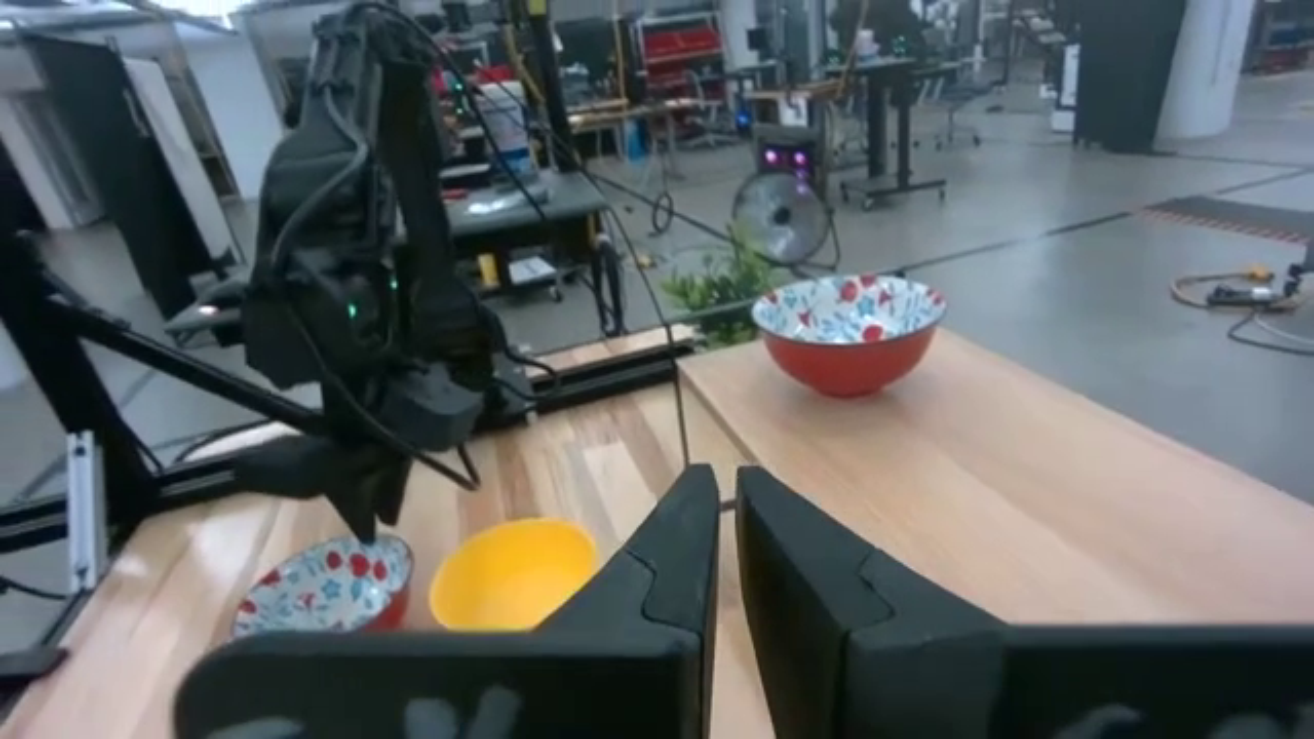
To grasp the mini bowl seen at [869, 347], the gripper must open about 0.098m.
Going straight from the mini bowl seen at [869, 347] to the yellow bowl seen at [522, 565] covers 0.301m.
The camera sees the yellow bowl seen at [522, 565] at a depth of 0.505m.
